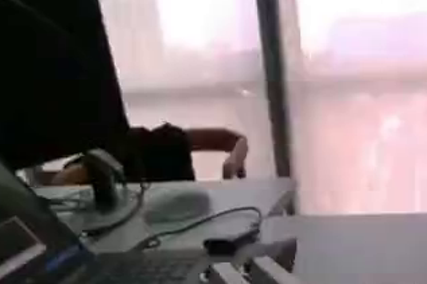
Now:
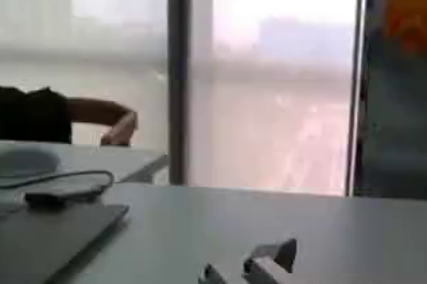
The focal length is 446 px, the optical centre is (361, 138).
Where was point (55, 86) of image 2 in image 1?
[172, 120]
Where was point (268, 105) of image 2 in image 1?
[365, 114]
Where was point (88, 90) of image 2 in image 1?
[200, 120]
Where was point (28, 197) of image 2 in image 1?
[206, 243]
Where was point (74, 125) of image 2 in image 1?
[193, 155]
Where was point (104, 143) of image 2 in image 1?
[227, 172]
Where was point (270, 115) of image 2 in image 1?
[367, 123]
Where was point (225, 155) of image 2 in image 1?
[329, 166]
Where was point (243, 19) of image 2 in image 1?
[331, 33]
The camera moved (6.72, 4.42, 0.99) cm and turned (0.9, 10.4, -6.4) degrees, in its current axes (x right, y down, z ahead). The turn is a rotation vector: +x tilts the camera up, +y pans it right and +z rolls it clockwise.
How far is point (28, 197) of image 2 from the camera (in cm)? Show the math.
Same point in image 1: (206, 243)
Lens distortion: small
Without the rotation = (206, 243) rotated by (-0.9, -10.4, 6.4) degrees = (95, 236)
Parallax in x = 95 − 28 = 67 px
Pixels from centre = 95 − 361 = -266 px
Depth = (focal length × move right − pixels from centre × move ahead) / parallax = (446 × 6.72 − (-266) × 0.99) / 67 = (2997.12 − (-263.34)) / 67 = 3260.46 / 67 = 48.7 cm
